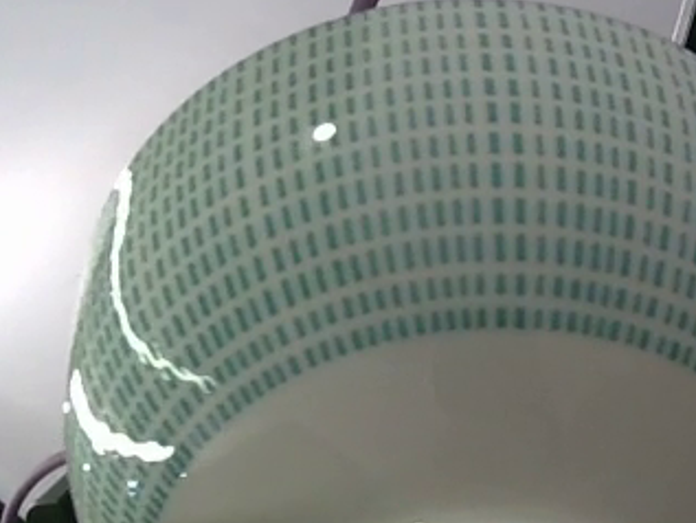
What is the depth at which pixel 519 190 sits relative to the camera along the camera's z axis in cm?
7.5

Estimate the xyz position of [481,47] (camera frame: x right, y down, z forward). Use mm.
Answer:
(13, -21, 84)

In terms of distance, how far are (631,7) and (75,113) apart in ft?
1.553

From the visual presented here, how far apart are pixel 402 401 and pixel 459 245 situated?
14mm

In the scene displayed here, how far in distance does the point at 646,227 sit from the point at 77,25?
2.462 ft

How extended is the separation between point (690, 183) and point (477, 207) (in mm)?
20

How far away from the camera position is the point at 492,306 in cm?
7.3

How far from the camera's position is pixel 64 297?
0.833m

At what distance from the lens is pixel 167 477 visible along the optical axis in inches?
3.31

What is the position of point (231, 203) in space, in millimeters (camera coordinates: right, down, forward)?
(-11, -5, 83)

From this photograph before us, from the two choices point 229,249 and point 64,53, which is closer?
point 229,249

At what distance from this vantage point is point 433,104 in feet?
0.263

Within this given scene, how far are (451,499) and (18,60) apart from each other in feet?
2.594

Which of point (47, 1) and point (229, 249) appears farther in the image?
point (47, 1)

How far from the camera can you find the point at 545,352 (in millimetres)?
72

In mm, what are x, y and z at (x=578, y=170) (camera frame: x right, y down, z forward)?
(21, -8, 75)

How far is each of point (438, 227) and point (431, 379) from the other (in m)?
0.013

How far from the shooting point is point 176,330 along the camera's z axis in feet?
0.275

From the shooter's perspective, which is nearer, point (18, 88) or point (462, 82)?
point (462, 82)

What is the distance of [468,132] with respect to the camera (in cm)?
7.8

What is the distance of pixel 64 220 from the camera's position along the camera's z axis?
0.810m
